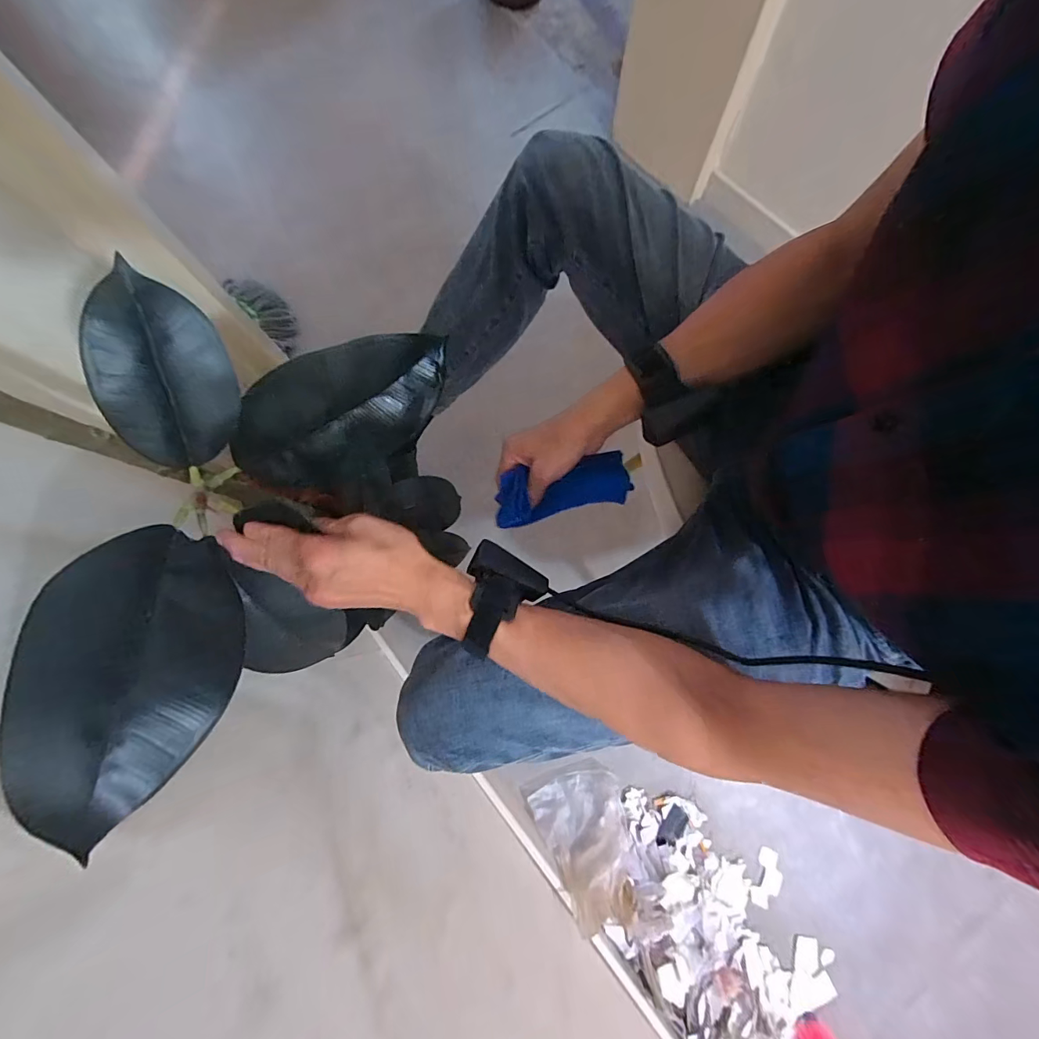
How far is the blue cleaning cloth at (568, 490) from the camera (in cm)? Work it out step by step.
Edge pixels: (495, 500), (631, 477)
Actual size ≈ 14.2 cm
Size in the image = sqrt((631 - 495)^2 + (500 - 477)^2) = 138 px
Focal length ≈ 440 px
Distance from the camera = focal length * actual size / size in the image = 440 * 14.2 / 138 = 45.3 cm
